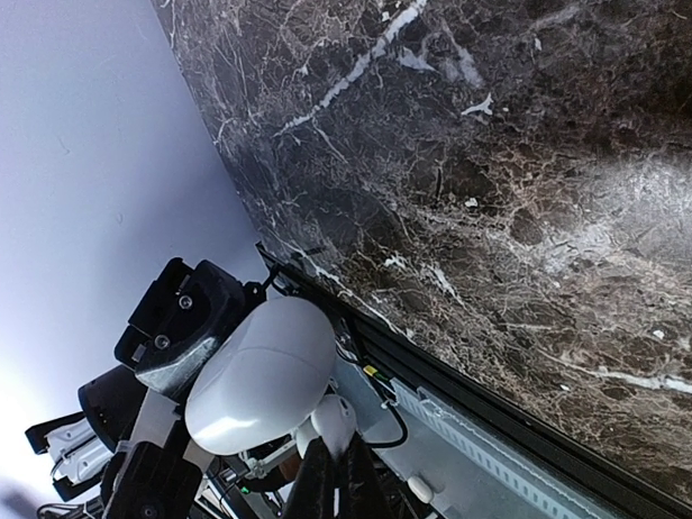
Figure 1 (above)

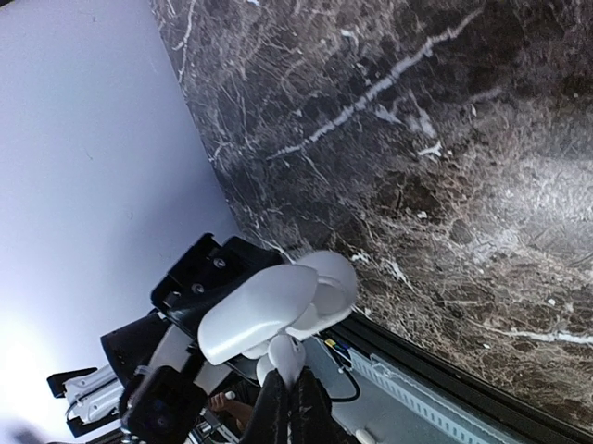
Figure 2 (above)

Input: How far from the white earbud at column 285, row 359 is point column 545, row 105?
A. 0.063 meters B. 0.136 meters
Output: B. 0.136 meters
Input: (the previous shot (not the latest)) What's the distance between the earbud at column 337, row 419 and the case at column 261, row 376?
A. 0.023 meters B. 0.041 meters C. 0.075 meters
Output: A. 0.023 meters
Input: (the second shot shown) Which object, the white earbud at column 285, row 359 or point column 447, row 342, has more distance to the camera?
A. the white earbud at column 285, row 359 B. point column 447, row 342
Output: B. point column 447, row 342
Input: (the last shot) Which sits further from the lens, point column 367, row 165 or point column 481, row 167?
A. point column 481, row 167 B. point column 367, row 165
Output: B. point column 367, row 165
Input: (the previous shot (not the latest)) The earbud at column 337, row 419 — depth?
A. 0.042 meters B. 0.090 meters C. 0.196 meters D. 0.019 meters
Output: B. 0.090 meters
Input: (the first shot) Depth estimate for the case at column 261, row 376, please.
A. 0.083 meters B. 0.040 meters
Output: A. 0.083 meters
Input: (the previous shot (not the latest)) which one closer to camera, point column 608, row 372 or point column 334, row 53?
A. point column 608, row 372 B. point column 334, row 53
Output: A. point column 608, row 372
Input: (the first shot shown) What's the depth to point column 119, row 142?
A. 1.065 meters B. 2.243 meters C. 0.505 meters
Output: C. 0.505 meters
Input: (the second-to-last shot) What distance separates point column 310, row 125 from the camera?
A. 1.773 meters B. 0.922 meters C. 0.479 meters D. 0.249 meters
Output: D. 0.249 meters
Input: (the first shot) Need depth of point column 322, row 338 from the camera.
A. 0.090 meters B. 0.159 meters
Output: A. 0.090 meters
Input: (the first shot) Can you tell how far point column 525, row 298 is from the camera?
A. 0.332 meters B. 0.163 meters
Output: B. 0.163 meters
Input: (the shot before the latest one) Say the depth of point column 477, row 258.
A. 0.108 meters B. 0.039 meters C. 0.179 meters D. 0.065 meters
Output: C. 0.179 meters
